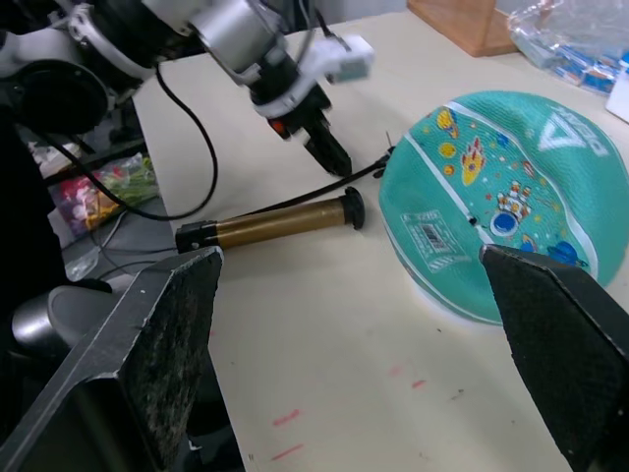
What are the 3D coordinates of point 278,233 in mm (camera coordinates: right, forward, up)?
(-37, 383, -1)

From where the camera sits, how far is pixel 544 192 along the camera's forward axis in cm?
24.8

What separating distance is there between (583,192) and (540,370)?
0.188 m

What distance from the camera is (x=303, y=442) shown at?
0.870 feet

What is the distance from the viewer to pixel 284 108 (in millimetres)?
354

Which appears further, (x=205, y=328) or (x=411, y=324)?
(x=411, y=324)

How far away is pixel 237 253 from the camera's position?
0.385 m

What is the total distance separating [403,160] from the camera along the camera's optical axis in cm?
31.2

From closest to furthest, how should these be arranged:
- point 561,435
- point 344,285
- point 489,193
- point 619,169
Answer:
point 561,435 < point 619,169 < point 489,193 < point 344,285

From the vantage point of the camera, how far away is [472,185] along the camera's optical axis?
29.4 cm

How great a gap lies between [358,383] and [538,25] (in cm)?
68.2

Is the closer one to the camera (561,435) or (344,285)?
(561,435)

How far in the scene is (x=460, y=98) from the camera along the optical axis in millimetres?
280

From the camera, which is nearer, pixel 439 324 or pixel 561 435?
pixel 561 435

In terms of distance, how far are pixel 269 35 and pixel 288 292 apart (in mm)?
218

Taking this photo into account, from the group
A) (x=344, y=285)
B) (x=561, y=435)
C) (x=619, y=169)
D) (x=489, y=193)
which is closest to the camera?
(x=561, y=435)

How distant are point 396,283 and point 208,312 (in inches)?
10.99

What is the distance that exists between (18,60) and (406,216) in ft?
1.004

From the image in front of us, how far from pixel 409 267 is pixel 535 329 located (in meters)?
0.213

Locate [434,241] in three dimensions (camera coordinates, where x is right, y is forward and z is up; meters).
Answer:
(0.088, 0.282, -0.006)

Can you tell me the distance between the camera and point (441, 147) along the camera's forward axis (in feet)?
0.976

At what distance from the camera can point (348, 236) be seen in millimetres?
393

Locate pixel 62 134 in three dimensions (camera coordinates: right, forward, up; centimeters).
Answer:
(-20.5, 30.4, 8.0)
